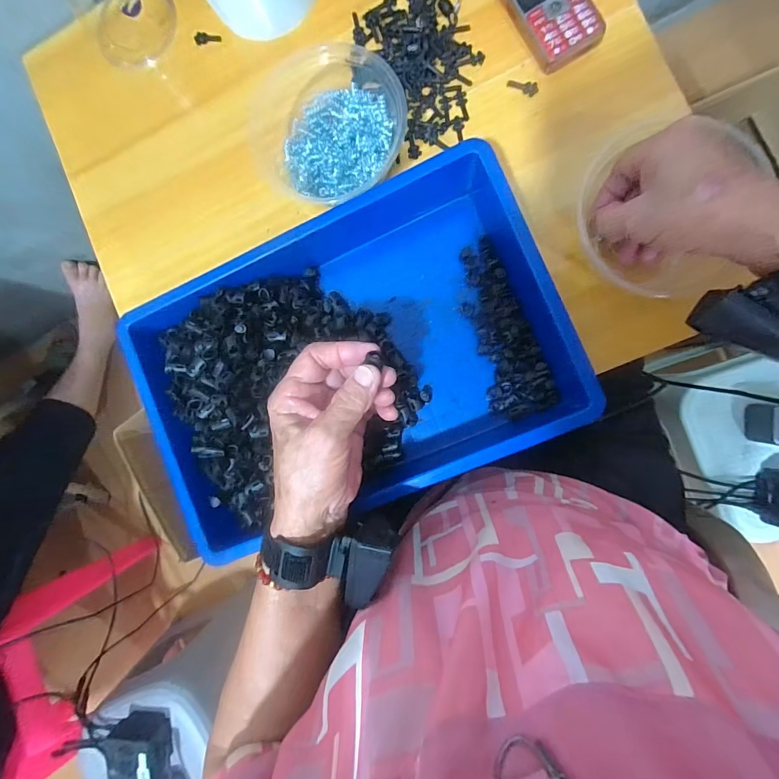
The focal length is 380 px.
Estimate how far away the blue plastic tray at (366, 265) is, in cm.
35.1
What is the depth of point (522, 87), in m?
0.359
